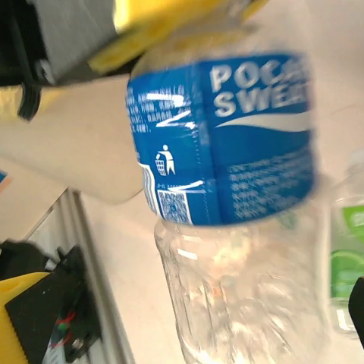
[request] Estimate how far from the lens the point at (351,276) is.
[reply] The camera is 20.5 cm from the point at (351,276).
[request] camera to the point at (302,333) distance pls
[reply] Close to 25.2 cm.
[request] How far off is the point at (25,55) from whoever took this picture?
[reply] Close to 10.4 cm.
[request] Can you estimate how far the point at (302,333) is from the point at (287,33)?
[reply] Best guess: 45.4 cm.
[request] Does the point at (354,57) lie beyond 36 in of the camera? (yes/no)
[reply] No
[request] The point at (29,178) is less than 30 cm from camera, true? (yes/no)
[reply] No
